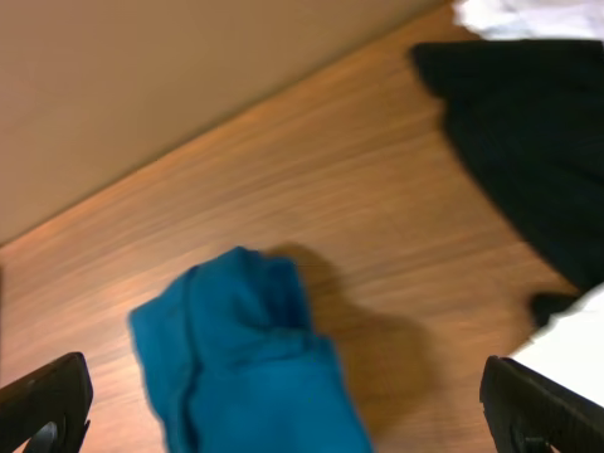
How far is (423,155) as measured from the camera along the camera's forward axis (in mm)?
382

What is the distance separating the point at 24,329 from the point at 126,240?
21.2 cm

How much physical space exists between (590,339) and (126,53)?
0.431m

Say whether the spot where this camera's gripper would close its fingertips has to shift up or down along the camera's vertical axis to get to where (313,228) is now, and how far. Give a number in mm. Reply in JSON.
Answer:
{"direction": "up", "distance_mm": 33}

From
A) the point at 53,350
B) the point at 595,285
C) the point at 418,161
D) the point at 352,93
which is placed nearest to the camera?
the point at 595,285

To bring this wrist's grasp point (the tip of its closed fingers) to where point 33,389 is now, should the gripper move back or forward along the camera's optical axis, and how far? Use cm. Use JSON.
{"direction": "back", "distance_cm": 2.2}

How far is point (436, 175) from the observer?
373 mm

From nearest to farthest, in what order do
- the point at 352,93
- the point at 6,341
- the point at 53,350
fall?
the point at 352,93, the point at 53,350, the point at 6,341

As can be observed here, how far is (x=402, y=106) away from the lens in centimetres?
40.2

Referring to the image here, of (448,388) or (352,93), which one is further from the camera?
(352,93)

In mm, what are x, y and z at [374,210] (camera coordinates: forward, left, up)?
(390, -69, 15)

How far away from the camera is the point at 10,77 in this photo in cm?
34.8

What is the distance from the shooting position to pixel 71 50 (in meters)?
0.342

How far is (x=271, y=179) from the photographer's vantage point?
0.445m

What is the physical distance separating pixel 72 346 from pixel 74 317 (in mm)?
36

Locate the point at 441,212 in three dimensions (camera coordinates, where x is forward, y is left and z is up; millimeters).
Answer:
(364, -123, 13)

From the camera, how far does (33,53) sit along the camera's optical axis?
33.3 cm

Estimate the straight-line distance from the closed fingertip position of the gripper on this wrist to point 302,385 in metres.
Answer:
0.208

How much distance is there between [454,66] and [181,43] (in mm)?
249

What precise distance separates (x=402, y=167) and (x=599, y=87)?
0.525 feet

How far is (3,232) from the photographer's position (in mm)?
587

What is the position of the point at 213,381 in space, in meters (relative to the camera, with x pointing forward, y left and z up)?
(0.315, 0.069, -0.121)

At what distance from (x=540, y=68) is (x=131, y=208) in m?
0.468

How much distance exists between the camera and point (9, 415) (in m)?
0.066

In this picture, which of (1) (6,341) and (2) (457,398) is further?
(1) (6,341)

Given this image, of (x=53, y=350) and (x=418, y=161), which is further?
(x=53, y=350)

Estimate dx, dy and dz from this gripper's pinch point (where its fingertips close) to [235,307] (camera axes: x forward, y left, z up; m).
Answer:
(0.242, 0.053, -0.032)
